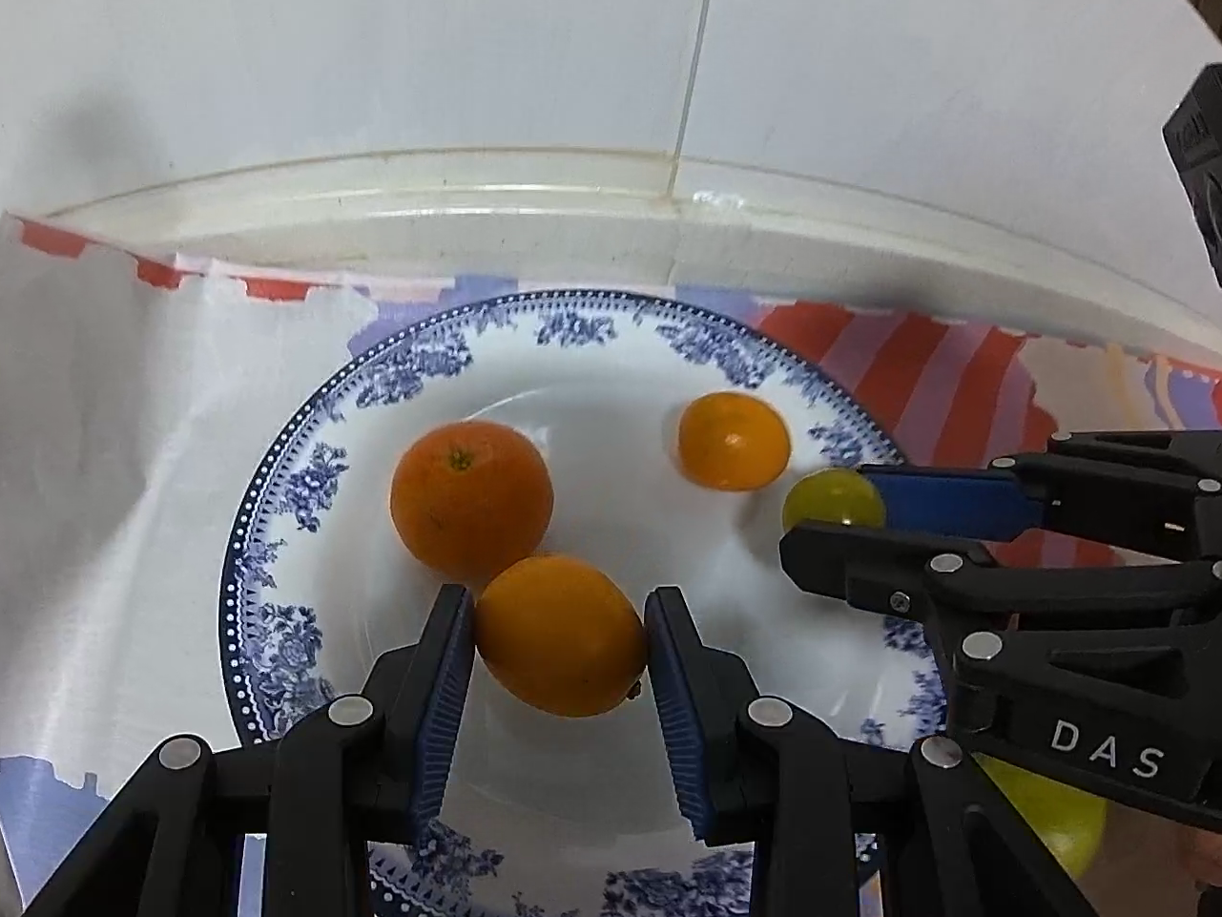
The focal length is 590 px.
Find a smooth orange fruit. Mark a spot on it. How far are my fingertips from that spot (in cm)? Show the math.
Where the fingertips would meet: pixel (557, 607), depth ≈ 13.1 cm
Smooth orange fruit: pixel (557, 634), depth ≈ 10.5 cm
Forward = object depth − fingertip depth = 10.5 − 13.1 = -2.6 cm
Right of the fingertips ≈ 0.0 cm
Down from the fingertips ≈ -0.1 cm
Distance = √(forward² + right² + down²) = √((-2.6)² + 0.0² + (-0.1)²) = 2.6 cm
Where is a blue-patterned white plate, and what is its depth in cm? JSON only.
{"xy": [563, 863], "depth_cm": 11.0}
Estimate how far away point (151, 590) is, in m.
0.152
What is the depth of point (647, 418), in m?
0.195
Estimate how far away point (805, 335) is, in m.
0.226
